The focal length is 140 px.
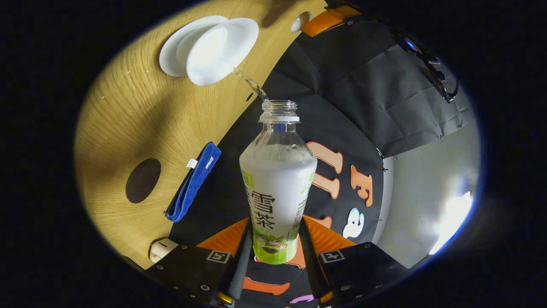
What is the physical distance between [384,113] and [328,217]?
2.991 ft

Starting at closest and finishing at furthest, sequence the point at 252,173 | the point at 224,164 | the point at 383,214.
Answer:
1. the point at 252,173
2. the point at 224,164
3. the point at 383,214

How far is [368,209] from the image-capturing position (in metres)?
0.80

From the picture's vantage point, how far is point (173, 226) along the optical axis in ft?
1.31

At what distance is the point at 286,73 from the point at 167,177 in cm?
90.5

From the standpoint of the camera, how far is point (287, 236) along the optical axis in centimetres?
10.2

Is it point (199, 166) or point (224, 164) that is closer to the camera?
point (199, 166)

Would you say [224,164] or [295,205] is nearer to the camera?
[295,205]

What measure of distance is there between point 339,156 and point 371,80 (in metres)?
0.62

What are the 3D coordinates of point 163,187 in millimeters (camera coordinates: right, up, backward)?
(-230, -70, -212)

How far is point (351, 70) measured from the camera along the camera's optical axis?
0.56 m

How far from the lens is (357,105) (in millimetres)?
803

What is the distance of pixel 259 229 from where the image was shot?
102mm

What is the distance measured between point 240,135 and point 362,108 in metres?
0.88

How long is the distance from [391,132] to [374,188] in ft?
1.91

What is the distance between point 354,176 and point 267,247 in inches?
34.87

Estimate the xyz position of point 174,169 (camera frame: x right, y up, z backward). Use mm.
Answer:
(-211, -27, -235)

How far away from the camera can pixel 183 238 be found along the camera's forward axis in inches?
15.52

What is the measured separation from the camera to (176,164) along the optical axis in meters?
0.23

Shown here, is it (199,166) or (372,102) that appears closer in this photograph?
(199,166)

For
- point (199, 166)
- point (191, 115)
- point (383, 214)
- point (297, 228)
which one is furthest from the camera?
point (383, 214)

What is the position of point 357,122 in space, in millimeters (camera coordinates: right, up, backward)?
(680, 333, -952)

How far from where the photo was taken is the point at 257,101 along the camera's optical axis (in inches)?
25.99
